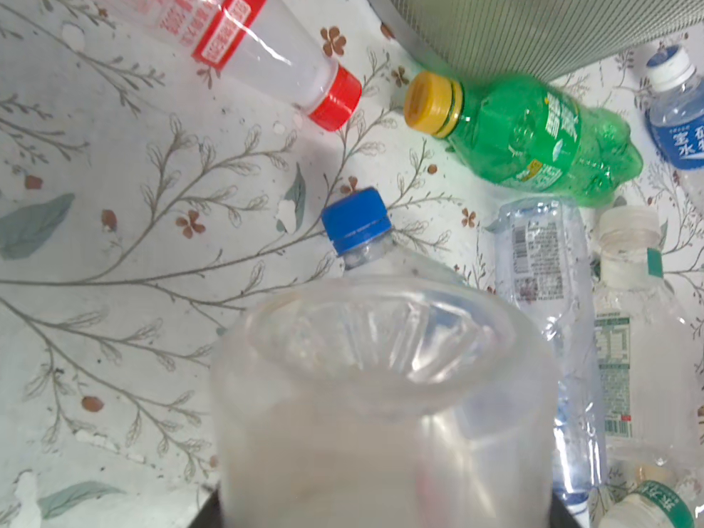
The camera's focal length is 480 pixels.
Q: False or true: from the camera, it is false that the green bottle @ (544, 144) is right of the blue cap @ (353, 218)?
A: False
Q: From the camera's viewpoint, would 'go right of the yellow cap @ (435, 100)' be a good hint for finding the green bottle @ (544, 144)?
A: Yes
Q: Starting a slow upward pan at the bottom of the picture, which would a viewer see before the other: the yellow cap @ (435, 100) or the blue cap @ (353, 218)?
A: The blue cap
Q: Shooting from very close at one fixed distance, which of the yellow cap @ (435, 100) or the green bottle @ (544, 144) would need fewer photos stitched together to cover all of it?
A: The yellow cap
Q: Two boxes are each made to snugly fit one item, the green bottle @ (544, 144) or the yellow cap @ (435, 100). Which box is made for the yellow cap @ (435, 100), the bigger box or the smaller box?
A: The smaller box
